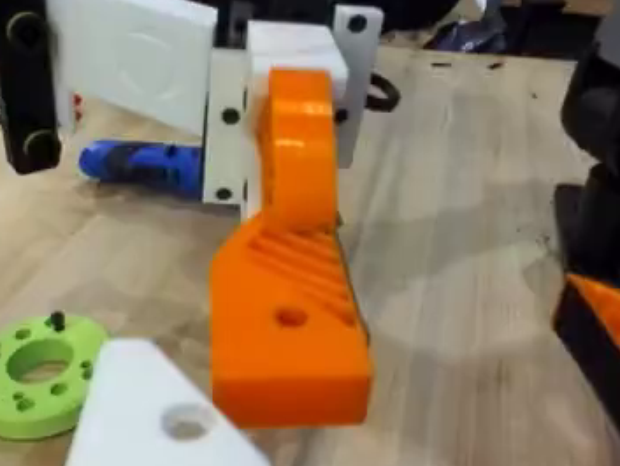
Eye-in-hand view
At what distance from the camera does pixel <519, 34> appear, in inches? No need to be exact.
65in.
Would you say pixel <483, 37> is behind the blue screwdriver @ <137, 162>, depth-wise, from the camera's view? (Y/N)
Y.
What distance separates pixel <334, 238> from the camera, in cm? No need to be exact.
19cm.
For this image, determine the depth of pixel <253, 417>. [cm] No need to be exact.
14cm.
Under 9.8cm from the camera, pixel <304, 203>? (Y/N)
N.
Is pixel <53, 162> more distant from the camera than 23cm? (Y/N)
Y.
